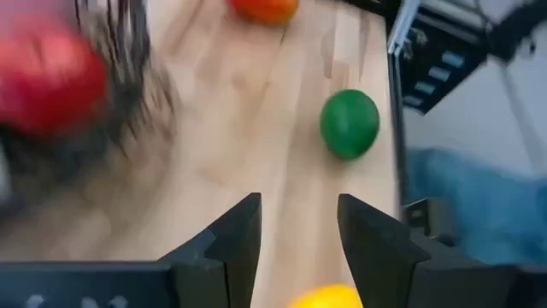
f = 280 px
Measure the width of the green lime from the image. Measure in inches. -> 2.5 inches
